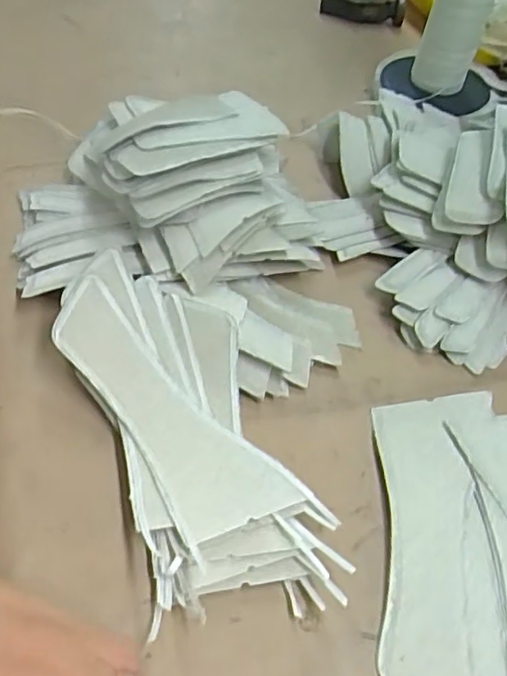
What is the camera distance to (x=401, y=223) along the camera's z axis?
418mm

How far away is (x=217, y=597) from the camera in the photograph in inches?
11.46

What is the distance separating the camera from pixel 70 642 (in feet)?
0.74

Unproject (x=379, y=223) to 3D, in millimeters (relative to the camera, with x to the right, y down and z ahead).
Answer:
(86, -79, 430)

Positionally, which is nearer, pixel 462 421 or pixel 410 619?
pixel 410 619

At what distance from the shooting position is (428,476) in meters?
0.33

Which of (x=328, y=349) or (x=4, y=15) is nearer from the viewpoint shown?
(x=328, y=349)

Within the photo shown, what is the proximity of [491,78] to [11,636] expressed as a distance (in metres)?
0.61

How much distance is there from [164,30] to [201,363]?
418 mm

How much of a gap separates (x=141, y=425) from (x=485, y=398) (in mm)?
190

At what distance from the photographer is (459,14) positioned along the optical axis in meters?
0.51

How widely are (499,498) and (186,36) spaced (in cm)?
50.6

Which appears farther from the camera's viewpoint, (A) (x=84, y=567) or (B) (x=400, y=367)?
(B) (x=400, y=367)

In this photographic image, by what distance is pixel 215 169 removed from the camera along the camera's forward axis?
1.213 feet

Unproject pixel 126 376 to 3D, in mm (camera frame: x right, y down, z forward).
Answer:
(-69, 21, 328)

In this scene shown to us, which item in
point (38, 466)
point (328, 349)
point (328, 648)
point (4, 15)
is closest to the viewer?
point (328, 648)

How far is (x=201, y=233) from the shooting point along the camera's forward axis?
363 millimetres

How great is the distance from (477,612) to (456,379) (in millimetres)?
131

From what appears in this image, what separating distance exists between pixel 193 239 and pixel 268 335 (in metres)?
0.07

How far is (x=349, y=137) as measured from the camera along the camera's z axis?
1.546 feet

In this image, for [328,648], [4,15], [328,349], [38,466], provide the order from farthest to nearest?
[4,15]
[328,349]
[38,466]
[328,648]

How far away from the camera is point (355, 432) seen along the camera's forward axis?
0.35m

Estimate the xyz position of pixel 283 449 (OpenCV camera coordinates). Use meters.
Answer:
(0.016, 0.062, 0.344)
